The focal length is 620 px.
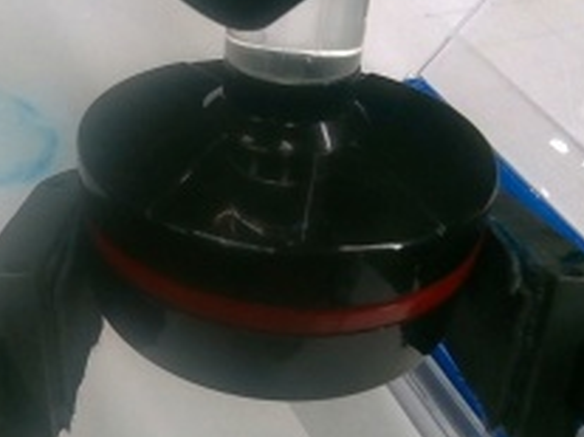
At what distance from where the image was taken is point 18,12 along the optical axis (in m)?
0.233

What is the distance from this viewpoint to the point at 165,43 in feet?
0.816

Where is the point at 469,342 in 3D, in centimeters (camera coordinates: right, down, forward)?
(2.5, 1.8, 9.2)

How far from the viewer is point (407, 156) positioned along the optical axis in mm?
85

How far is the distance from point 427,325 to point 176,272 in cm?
3.4

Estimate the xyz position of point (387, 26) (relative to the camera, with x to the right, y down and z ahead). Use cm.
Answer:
(4.7, -9.6, 31.3)

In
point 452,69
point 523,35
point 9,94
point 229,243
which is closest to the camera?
point 229,243

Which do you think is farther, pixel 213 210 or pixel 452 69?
pixel 452 69

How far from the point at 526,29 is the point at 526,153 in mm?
53

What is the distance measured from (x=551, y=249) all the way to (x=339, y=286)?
2.9 centimetres

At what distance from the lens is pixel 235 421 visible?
159 mm

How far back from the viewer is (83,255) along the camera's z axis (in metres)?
0.082

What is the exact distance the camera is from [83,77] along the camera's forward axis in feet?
0.724

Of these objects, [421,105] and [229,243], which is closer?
[229,243]

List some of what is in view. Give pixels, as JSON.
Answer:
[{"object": "red ring", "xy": [289, 319]}]

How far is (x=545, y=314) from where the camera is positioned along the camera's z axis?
7.6 cm

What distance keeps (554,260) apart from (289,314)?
3.3 centimetres

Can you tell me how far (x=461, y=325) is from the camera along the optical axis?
0.094 m
